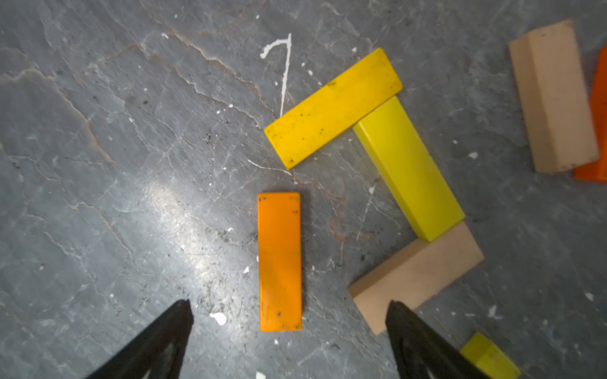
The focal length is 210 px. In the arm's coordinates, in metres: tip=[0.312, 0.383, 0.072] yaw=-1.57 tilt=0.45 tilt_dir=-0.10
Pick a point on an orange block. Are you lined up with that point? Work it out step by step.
Orange block: pixel (278, 262)
Where the gripper would land: (290, 271)
Gap right in the image ≈ -0.008 m
Gap up in the image ≈ 0.006 m
Image right, in the arm's axes = (cos(yaw), sin(yaw)) = (cos(-1.57), sin(-1.57)) = (0.001, -1.000)
Image up, in the arm's axes = (-sin(yaw), cos(yaw)) = (1.000, 0.001)
Move = gap right × image right + gap up × image up = -0.008 × (0.001, -1.000) + 0.006 × (1.000, 0.001) = (0.006, 0.008) m
Goal = tip + move = (0.312, 0.383) + (0.006, 0.008) = (0.318, 0.391) m
Distance to move = √(0.006² + 0.008²) = 0.010 m
Lined up (within 0.02 m)? 0.010 < 0.02, so yes
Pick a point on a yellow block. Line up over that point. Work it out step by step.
Yellow block: pixel (332, 108)
Where the gripper would land: (290, 271)
Gap right in the image ≈ 0.026 m
Gap up in the image ≈ 0.098 m
Image right, in the arm's axes = (cos(yaw), sin(yaw)) = (cos(-1.57), sin(-1.57)) = (0.001, -1.000)
Image up, in the arm's axes = (-sin(yaw), cos(yaw)) = (1.000, 0.001)
Move = gap right × image right + gap up × image up = 0.026 × (0.001, -1.000) + 0.098 × (1.000, 0.001) = (0.098, -0.026) m
Goal = tip + move = (0.312, 0.383) + (0.098, -0.026) = (0.410, 0.357) m
Distance to move = √(0.098² + (-0.026)²) = 0.101 m
Lined up already (within 0.02 m)? 0.101 ≥ 0.02, so no
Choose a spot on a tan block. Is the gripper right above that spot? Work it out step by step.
Tan block: pixel (417, 275)
Where the gripper would land: (290, 271)
Gap right in the image ≈ 0.084 m
Gap up in the image ≈ -0.003 m
Image right, in the arm's axes = (cos(yaw), sin(yaw)) = (cos(-1.57), sin(-1.57)) = (0.001, -1.000)
Image up, in the arm's axes = (-sin(yaw), cos(yaw)) = (1.000, 0.001)
Move = gap right × image right + gap up × image up = 0.084 × (0.001, -1.000) + (-0.003) × (1.000, 0.001) = (-0.003, -0.084) m
Goal = tip + move = (0.312, 0.383) + (-0.003, -0.084) = (0.309, 0.299) m
Distance to move = √((-0.003)² + (-0.084)²) = 0.084 m
Lined up (within 0.02 m)? 0.084 ≥ 0.02, so no
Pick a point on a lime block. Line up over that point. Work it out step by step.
Lime block: pixel (407, 170)
Where the gripper would land: (290, 271)
Gap right in the image ≈ 0.075 m
Gap up in the image ≈ 0.062 m
Image right, in the arm's axes = (cos(yaw), sin(yaw)) = (cos(-1.57), sin(-1.57)) = (0.001, -1.000)
Image up, in the arm's axes = (-sin(yaw), cos(yaw)) = (1.000, 0.001)
Move = gap right × image right + gap up × image up = 0.075 × (0.001, -1.000) + 0.062 × (1.000, 0.001) = (0.062, -0.075) m
Goal = tip + move = (0.312, 0.383) + (0.062, -0.075) = (0.374, 0.308) m
Distance to move = √(0.062² + (-0.075)²) = 0.097 m
Lined up already (within 0.02 m)? 0.097 ≥ 0.02, so no
